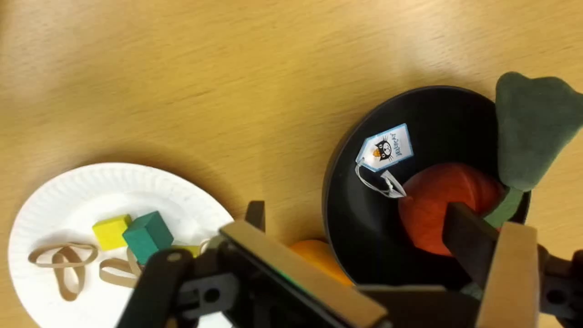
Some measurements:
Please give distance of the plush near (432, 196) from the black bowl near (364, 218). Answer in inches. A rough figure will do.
3 inches.
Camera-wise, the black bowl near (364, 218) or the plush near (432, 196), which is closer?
The plush.
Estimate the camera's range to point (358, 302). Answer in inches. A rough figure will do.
3 inches.
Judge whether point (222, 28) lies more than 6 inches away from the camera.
Yes.
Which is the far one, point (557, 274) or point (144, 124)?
Point (144, 124).
